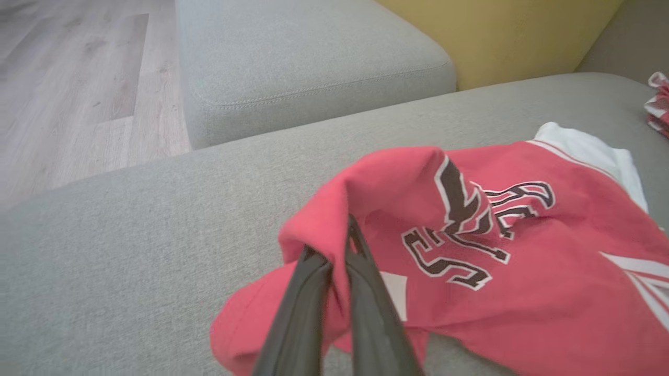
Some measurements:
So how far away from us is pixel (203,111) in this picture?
16.5 inches.
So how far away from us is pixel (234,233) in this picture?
8.4 inches.
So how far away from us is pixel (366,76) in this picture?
18.4 inches.
